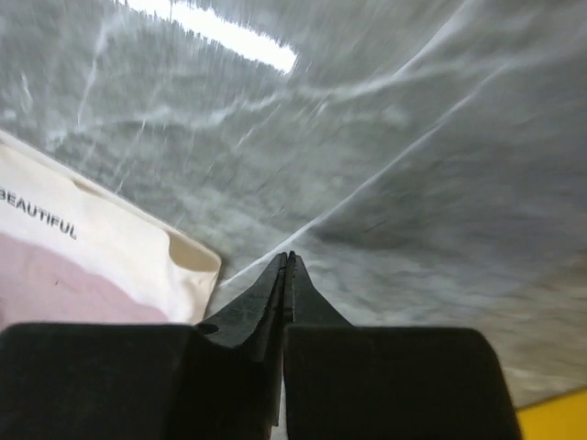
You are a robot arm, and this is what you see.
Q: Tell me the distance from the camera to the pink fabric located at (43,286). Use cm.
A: 26.6 cm
